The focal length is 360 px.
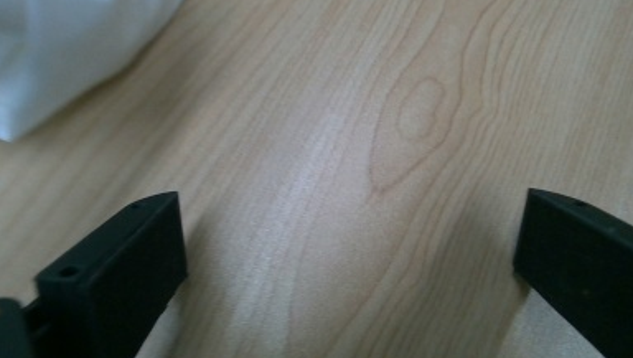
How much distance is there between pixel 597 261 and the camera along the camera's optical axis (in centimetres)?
6.6

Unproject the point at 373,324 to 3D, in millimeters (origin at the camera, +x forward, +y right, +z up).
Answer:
(92, 15, -38)

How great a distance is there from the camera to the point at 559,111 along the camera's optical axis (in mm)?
115

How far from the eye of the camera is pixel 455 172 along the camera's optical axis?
10.7cm

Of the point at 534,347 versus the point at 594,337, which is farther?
the point at 534,347

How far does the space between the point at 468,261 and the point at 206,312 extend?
72 millimetres

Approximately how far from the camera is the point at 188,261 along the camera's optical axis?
98 millimetres

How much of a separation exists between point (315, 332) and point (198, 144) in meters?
0.065

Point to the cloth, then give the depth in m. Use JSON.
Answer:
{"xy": [50, 42], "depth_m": 0.126}

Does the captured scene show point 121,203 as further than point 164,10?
No

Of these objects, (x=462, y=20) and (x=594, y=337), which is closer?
(x=594, y=337)

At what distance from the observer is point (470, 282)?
3.77 inches

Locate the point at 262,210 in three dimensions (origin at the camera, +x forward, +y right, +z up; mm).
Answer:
(103, -16, -9)

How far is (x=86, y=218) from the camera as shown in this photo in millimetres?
103

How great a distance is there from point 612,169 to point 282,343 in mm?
108

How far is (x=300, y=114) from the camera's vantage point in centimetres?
11.5

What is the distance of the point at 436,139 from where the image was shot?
11.1 cm

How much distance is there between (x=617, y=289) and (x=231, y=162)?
3.71 inches
